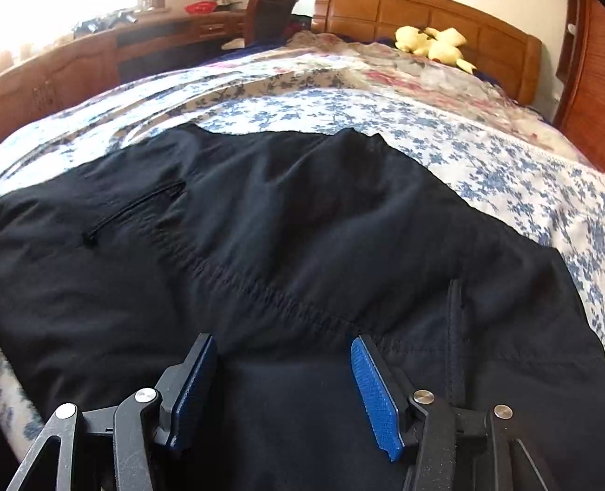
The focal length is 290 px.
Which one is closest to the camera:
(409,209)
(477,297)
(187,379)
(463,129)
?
(187,379)

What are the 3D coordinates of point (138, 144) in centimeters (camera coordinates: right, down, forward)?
(-17.4, -11.4, 25.9)

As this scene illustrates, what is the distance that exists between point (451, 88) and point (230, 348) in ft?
4.319

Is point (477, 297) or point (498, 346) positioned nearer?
point (498, 346)

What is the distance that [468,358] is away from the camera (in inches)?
4.96

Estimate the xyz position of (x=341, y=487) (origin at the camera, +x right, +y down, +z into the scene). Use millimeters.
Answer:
(17, 92, 80)

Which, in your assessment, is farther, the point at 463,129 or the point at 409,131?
the point at 463,129

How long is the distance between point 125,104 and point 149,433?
2.174 ft

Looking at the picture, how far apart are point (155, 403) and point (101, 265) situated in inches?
4.70

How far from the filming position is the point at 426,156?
1.158 feet

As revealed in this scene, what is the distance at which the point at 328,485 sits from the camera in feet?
0.265

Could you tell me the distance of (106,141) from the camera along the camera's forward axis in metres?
0.337

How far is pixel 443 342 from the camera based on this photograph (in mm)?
135

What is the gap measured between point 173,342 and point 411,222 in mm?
160

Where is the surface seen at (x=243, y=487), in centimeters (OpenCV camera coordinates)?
(-2.1, 9.2, 7.8)

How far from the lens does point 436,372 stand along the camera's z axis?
0.403 feet

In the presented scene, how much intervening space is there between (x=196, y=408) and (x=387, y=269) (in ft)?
0.403

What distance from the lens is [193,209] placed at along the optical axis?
0.600 ft

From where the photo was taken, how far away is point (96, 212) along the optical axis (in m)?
0.174

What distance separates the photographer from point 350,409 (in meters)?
0.111

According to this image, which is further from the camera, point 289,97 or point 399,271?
point 289,97

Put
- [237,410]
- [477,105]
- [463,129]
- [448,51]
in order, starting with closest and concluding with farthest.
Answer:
[237,410] < [463,129] < [477,105] < [448,51]

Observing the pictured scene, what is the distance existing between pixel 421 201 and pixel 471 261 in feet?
0.190
